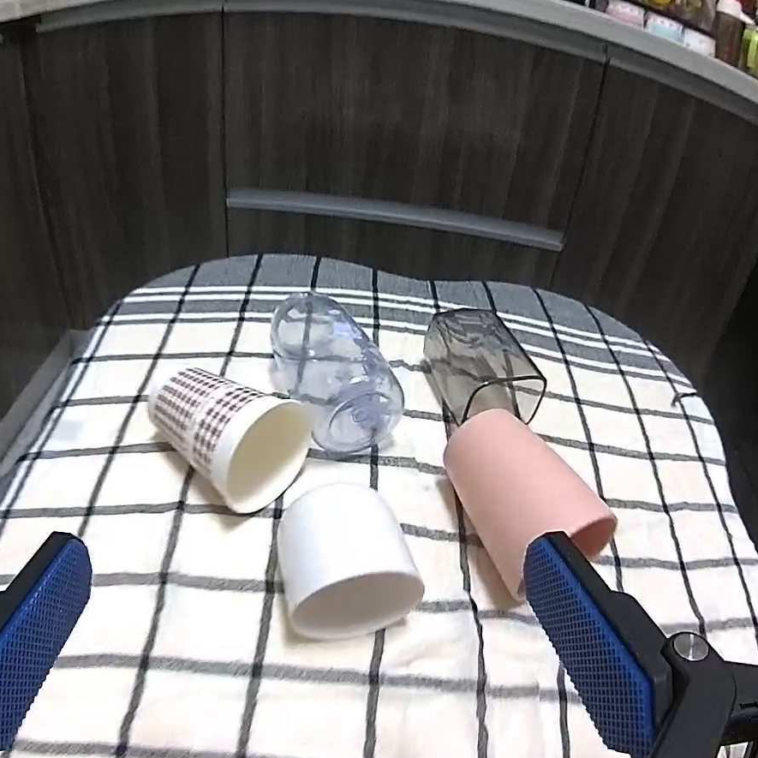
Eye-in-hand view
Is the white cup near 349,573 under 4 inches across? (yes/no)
Yes
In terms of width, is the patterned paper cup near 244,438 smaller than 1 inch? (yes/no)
No
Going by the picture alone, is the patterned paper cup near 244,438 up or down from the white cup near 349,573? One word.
up
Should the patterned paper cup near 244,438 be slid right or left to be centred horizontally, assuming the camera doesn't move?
right
